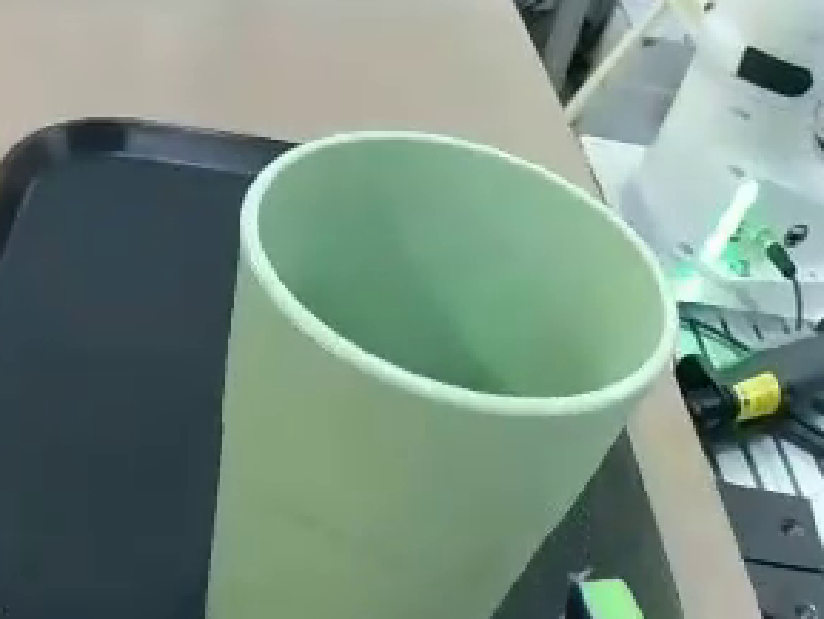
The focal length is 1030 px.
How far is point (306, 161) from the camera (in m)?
0.214
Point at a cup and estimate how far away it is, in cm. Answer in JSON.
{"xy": [417, 435], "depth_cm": 16.4}
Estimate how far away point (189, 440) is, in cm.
35.5
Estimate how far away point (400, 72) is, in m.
0.638
